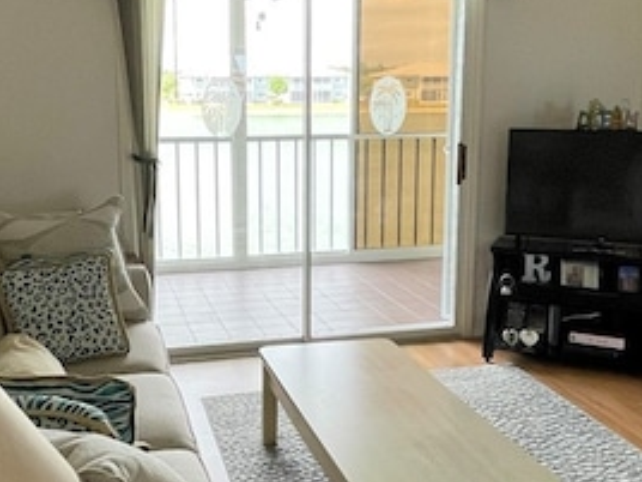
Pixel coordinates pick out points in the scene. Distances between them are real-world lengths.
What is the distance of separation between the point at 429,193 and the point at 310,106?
221cm

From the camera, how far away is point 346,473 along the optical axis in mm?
2115

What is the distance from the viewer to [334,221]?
5854 millimetres

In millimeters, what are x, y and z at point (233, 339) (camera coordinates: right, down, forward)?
(-477, 527, 4304)

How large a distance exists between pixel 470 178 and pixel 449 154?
191 millimetres

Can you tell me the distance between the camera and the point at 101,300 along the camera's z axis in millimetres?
2858

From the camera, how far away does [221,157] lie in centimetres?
552

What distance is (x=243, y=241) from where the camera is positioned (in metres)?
5.61

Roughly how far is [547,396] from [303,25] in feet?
7.04

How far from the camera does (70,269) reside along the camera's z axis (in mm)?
2896

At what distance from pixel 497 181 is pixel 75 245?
228 cm

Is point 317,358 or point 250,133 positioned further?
point 250,133

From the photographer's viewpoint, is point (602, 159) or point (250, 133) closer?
point (602, 159)

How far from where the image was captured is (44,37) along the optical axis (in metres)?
3.58

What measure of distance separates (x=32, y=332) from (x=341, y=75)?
288 cm

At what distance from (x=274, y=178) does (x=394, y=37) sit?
1383 millimetres

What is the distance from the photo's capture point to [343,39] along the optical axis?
4.64 metres

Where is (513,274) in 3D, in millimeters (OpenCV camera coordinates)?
(969, 164, 4026)

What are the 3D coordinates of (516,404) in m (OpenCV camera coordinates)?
(0.86, 0.71, 3.53)

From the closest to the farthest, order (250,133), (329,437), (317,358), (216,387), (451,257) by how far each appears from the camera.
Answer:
(329,437) < (317,358) < (216,387) < (451,257) < (250,133)

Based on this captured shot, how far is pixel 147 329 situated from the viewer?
3.10m

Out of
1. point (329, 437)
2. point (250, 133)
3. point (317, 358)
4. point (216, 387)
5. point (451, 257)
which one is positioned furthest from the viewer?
point (250, 133)
